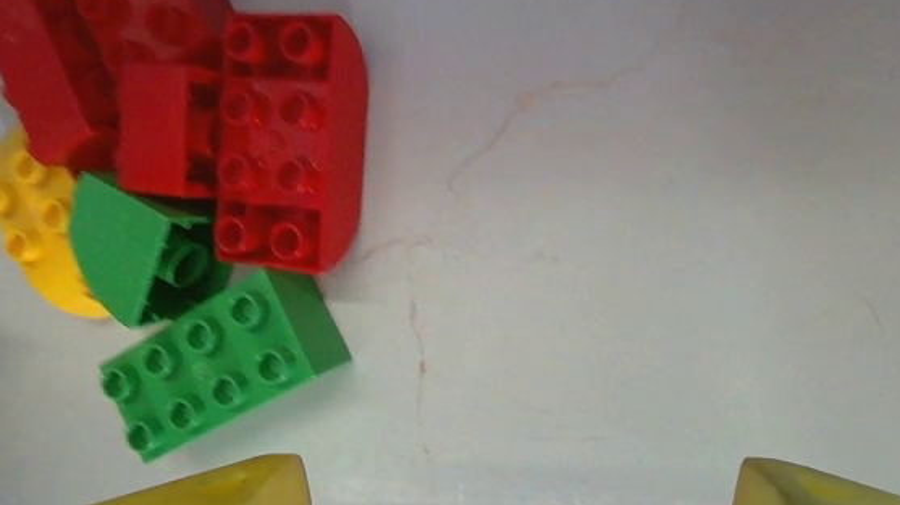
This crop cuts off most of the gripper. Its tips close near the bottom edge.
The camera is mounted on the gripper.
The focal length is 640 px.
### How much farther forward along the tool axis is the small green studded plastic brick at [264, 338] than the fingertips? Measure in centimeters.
approx. 6.7 cm

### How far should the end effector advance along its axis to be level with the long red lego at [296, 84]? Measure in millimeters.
approx. 87 mm

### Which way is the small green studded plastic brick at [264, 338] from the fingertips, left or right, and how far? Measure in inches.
left 2.6 in

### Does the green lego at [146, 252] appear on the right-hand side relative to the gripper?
nope

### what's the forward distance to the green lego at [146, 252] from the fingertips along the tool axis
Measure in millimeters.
approx. 70 mm

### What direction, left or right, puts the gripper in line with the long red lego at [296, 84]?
left

